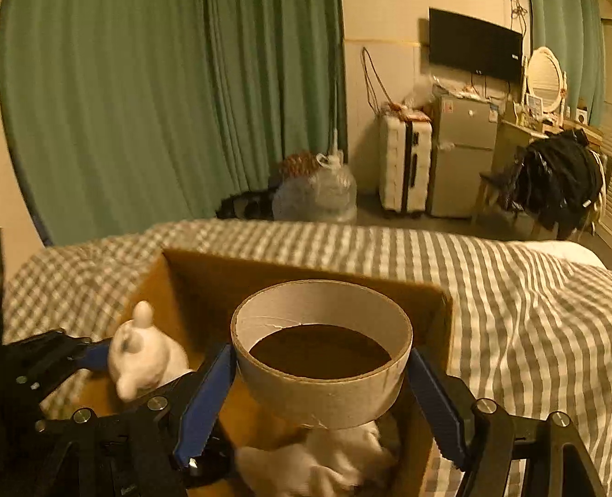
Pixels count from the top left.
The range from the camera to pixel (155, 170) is 120.0 cm.
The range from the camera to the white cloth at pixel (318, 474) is 12.8 cm.
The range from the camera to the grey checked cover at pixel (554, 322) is 18.1 cm.
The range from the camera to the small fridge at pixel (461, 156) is 145.8 cm.
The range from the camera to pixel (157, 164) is 120.8 cm.
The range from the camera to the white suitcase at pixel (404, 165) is 152.9 cm.
